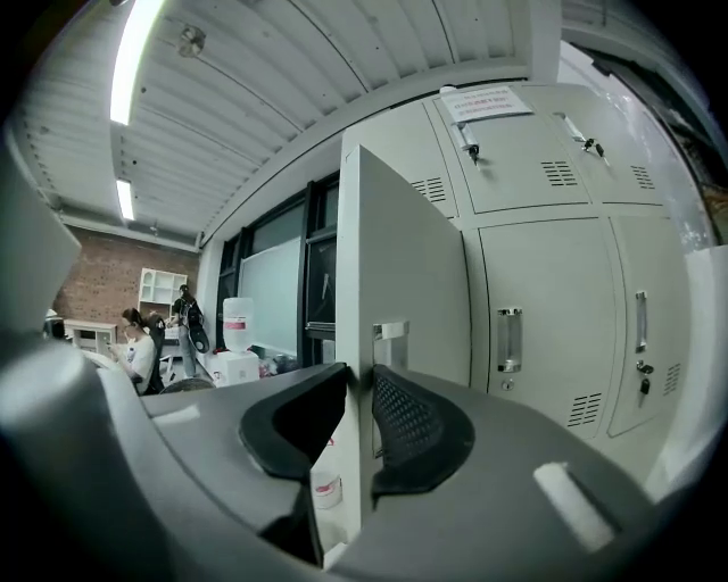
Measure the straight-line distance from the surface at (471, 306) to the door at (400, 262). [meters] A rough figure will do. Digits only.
0.2
